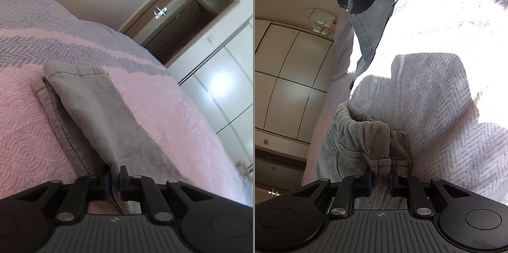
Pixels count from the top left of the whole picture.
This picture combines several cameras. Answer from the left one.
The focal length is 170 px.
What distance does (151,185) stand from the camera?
9.1 cm

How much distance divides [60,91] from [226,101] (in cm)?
237.1

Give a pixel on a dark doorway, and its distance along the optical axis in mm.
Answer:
[185,26], 2589 mm

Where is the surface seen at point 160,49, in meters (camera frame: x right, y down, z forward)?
(0.660, -1.444, 2.869)

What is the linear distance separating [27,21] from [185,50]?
2.11 m

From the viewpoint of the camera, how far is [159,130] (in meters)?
0.38

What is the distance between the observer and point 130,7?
1.67 metres

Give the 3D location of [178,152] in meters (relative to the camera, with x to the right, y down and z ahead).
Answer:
(0.127, 0.062, 0.394)

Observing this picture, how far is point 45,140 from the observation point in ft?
0.47

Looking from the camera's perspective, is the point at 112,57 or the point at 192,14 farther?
the point at 192,14

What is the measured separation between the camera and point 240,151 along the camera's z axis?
211.4 centimetres

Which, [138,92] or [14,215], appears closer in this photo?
[14,215]

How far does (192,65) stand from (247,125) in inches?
46.18

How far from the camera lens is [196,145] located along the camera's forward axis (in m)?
0.59

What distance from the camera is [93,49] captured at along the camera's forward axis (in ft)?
1.26

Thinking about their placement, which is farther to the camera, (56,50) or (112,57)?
(112,57)

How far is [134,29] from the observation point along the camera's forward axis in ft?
6.28

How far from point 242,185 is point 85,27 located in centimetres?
154.5
